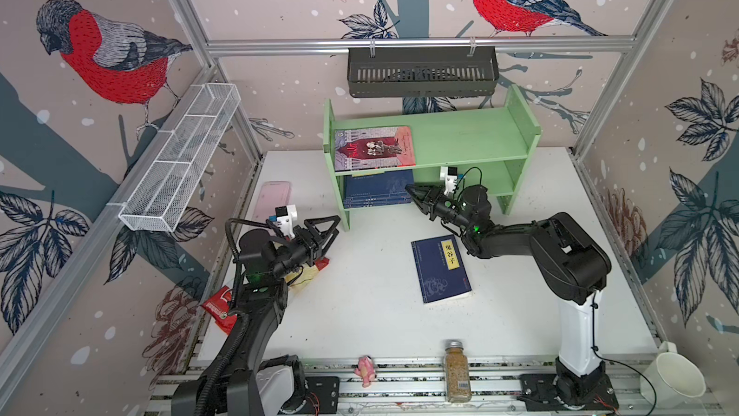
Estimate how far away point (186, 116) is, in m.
0.822
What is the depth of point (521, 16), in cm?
91.2
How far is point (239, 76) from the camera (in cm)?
104.0
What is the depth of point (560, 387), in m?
0.675
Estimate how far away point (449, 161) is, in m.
0.823
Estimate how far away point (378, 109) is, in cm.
114.0
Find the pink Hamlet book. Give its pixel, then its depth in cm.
(355, 148), 84.7 cm
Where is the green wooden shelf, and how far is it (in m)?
(483, 147), 0.871 m
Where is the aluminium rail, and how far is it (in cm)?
(447, 387), 72.0 cm
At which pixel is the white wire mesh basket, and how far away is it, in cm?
(155, 203), 70.5 cm
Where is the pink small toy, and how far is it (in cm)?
(366, 370), 75.6 cm
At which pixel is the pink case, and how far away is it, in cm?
(271, 194), 107.6 cm
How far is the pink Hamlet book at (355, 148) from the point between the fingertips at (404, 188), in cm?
16.9
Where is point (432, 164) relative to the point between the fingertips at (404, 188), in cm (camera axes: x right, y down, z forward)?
6.7, -6.1, -7.9
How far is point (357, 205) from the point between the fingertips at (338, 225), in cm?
12.8
